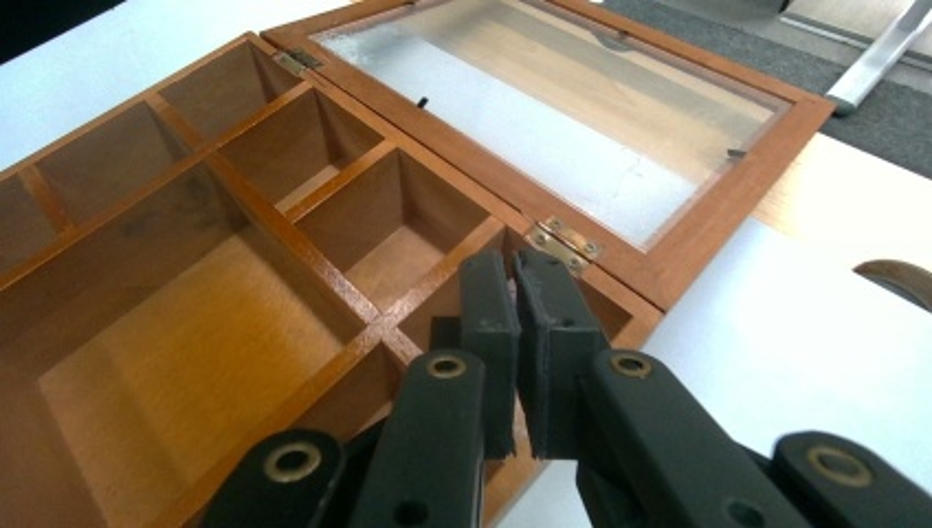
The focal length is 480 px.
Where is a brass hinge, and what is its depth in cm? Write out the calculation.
Location: (552, 236)
Edge pixels: (535, 224), (590, 261)
Span in pixels = √((590 − 535)² + (261 − 224)²) = 66 px
Actual span ≈ 2.5 cm
Distance from the camera = focal length × actual span ÷ span in pixels = 480 × 2.5 ÷ 66 = 18.2 cm
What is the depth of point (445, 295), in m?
0.176
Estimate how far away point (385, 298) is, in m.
0.224
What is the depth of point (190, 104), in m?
0.259
